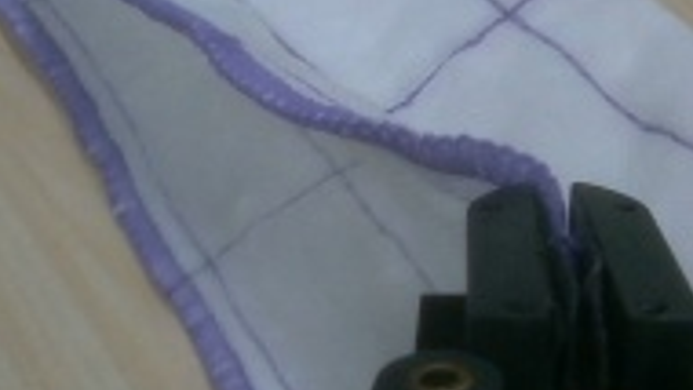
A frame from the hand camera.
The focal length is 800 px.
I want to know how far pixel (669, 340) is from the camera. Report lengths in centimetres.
about 7.1 cm
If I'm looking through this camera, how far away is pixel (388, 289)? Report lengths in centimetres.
about 16.0 cm
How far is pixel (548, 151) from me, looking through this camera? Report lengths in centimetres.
about 17.0 cm
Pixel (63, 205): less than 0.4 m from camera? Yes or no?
yes
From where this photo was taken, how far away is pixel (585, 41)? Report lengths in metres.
about 0.182 m
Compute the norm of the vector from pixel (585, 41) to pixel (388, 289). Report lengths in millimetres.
about 77 mm
